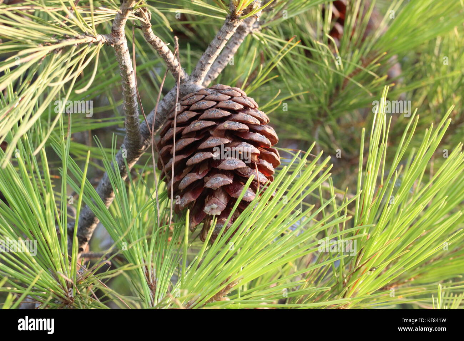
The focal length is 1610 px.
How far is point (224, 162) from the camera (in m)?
0.831
